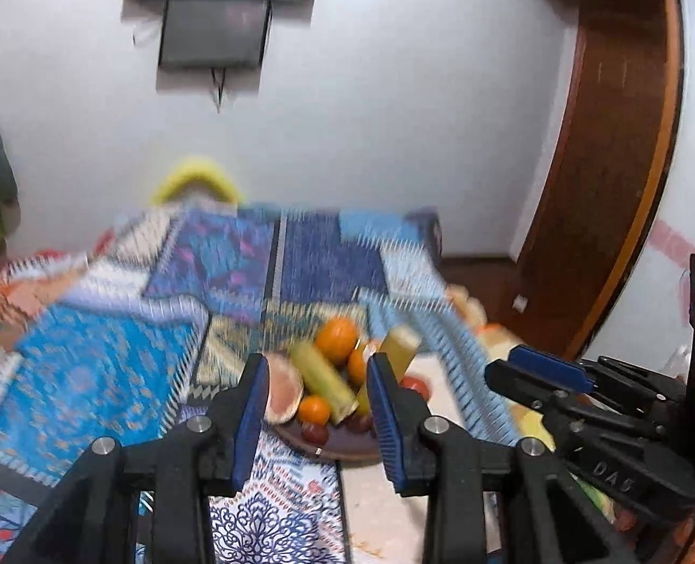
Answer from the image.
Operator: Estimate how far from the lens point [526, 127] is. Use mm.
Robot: 1673 mm
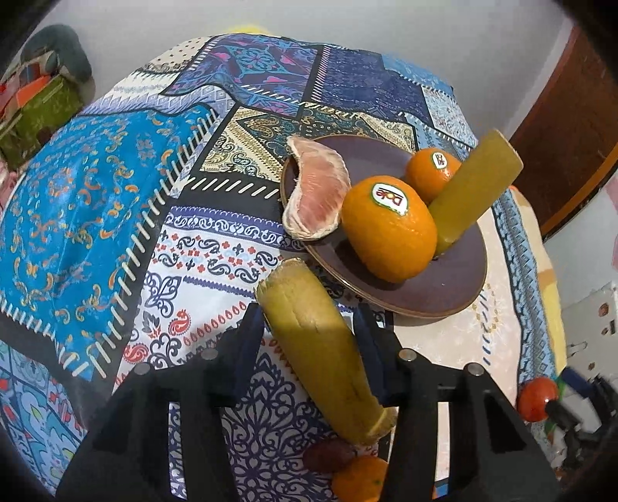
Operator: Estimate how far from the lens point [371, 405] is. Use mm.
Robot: 90 mm
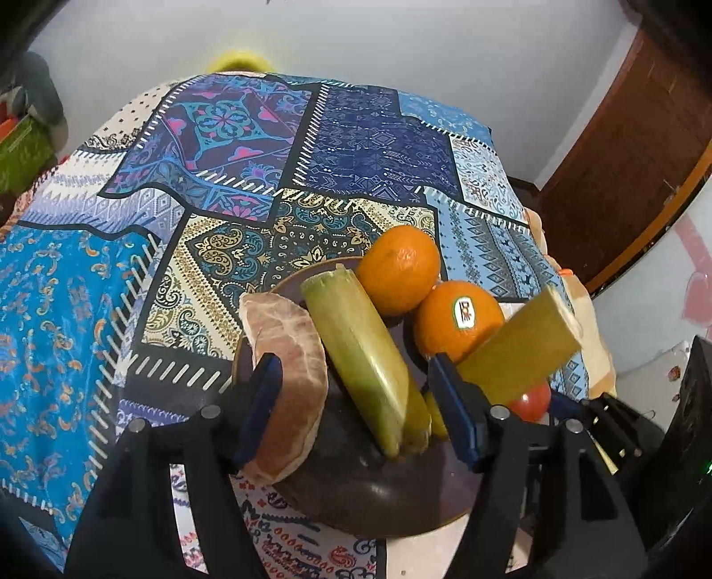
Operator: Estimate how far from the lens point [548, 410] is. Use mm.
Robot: 145 mm
